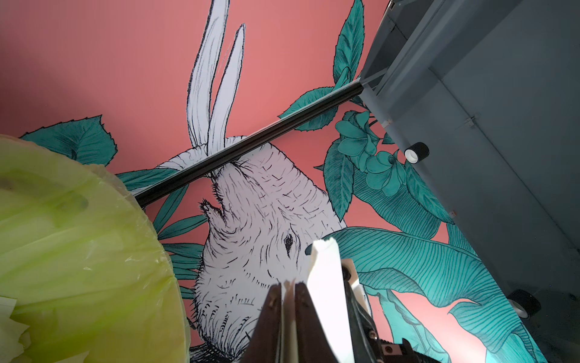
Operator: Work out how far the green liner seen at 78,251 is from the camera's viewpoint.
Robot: About 24.4 cm.
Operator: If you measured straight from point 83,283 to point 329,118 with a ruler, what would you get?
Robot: About 70.6 cm.
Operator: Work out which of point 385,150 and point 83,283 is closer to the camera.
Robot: Point 83,283.
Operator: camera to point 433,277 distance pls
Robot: About 57.7 cm.
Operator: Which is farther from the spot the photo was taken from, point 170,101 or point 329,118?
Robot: Point 329,118.
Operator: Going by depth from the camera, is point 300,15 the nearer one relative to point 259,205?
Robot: Yes.
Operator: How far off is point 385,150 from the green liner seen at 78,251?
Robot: About 76.0 cm.
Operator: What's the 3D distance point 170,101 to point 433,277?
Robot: About 78.7 cm.
